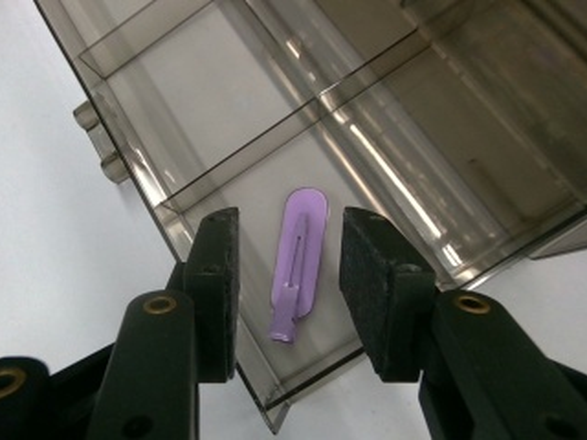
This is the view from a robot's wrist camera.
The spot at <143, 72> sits 0.16 metres from the camera.
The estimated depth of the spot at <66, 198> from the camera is 0.16 metres.
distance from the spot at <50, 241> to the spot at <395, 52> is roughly 0.15 metres
